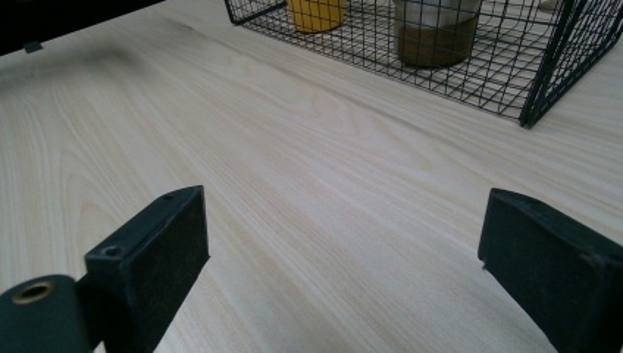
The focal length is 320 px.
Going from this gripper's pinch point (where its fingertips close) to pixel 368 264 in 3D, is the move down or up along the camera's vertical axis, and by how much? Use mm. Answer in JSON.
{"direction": "down", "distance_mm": 35}

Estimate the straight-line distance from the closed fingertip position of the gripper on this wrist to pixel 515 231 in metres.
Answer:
0.054

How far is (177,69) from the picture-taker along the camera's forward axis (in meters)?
0.344

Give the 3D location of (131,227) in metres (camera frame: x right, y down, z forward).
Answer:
(-0.038, 0.011, 0.067)

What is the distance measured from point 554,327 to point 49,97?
17.58 inches

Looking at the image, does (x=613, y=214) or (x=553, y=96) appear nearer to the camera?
(x=613, y=214)

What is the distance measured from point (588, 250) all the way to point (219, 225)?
0.161m

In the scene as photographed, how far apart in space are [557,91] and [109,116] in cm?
36.3

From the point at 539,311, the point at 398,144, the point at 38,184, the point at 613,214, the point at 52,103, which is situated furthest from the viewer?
the point at 52,103

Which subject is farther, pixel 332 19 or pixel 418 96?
pixel 332 19

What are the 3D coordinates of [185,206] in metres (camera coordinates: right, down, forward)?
(-0.031, 0.007, 0.078)

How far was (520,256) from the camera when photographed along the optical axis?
3.10 inches

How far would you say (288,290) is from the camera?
0.148 metres

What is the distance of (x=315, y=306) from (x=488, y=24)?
324 mm

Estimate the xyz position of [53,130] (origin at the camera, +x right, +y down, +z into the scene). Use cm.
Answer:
(-23.5, -4.2, 28.9)

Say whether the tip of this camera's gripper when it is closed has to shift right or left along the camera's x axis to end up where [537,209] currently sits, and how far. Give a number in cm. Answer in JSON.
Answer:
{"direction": "right", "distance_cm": 4.6}

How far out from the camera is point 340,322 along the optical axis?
5.30 inches

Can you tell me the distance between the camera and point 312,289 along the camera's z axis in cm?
14.7

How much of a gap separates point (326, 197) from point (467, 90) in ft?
0.476

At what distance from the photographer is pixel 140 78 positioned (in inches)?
13.45

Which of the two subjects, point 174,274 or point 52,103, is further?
point 52,103

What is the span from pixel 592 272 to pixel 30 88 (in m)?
0.500

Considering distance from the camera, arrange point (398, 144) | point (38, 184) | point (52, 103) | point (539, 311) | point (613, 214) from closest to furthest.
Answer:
point (539, 311)
point (613, 214)
point (398, 144)
point (38, 184)
point (52, 103)

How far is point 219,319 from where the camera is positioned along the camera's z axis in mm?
143

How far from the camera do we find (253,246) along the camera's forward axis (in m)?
0.169

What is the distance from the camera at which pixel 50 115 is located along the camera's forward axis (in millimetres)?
310

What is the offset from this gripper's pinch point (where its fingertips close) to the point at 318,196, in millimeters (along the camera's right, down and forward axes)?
(-5, 5, 74)
